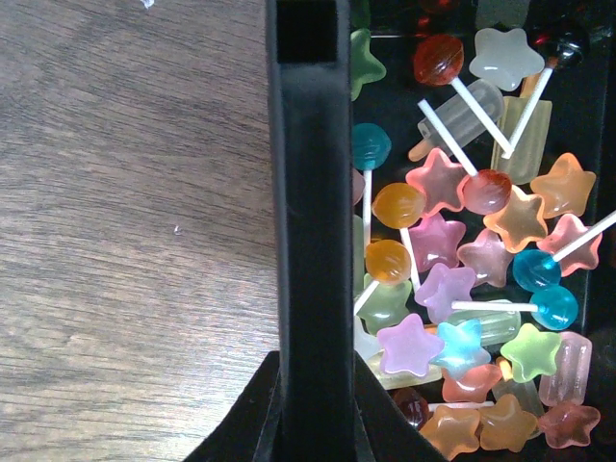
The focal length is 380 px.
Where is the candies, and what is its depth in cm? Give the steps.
Location: (452, 289)
Edges: (424, 306), (470, 268)
Size in pixels = sqrt((470 - 424)^2 + (306 - 268)^2) = 60 px
True size: about 2.0 cm
Depth = focal length * true size / size in pixels = 380 * 2.0 / 60 = 12.7 cm
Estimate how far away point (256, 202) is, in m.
0.124
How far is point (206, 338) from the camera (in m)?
0.130
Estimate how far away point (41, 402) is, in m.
0.129
